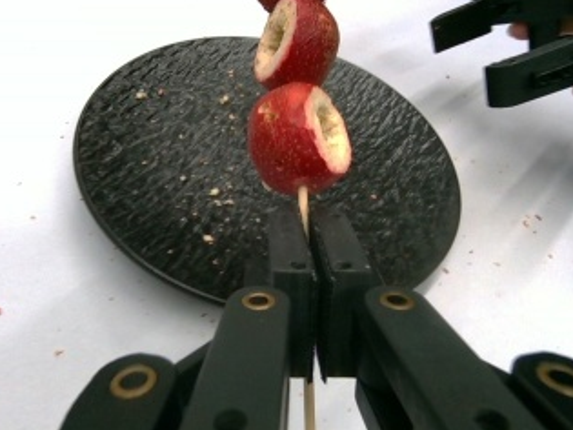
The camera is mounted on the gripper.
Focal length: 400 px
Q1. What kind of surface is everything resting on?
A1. It's a plain white surface, like a tabletop, with a few crumbs on it.

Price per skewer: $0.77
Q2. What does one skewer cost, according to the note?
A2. $0.77 per skewer

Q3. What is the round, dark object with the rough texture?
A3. It's a black plate.

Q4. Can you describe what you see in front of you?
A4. My black gripper is holding a thin wooden stick with pieces of red-skinned fruit threaded on it, above a round, textured black plate. Small crumbs are scattered on the plate and the white surface around it. Another black gripper-like tool reaches in from the upper right.

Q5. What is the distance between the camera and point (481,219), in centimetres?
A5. 24.7 cm

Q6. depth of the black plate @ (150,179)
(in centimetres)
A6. 19.3 cm

